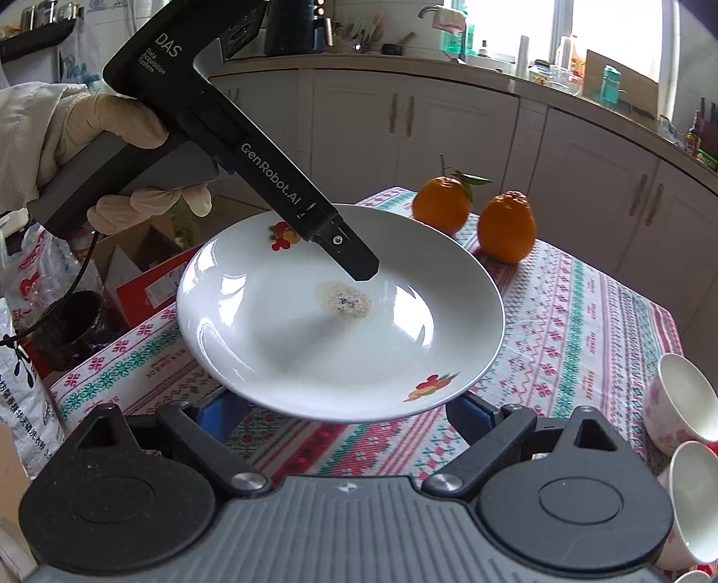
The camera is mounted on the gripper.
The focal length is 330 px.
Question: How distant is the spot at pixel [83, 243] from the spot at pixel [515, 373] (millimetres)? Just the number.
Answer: 1483

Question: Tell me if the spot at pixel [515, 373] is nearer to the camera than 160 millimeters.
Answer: no

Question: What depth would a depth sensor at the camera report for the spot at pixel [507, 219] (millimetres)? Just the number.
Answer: 363

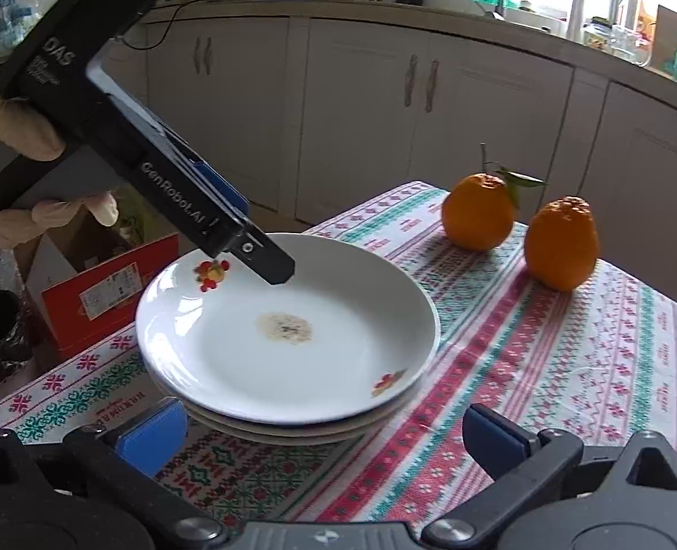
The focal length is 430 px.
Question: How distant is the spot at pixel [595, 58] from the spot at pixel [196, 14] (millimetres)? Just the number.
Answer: 1296

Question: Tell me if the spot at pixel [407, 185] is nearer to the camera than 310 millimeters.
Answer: no

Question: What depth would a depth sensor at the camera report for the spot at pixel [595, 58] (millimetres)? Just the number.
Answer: 739

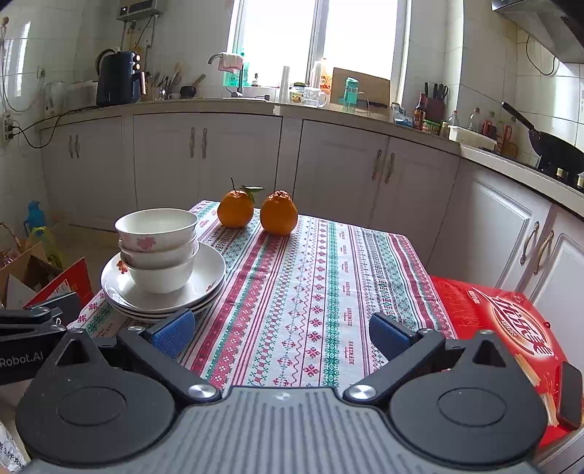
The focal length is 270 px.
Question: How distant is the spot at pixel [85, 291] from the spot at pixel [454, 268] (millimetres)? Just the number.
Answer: 1481

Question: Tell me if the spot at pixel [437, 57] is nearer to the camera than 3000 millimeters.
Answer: yes

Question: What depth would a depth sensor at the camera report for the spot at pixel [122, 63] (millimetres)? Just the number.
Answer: 966

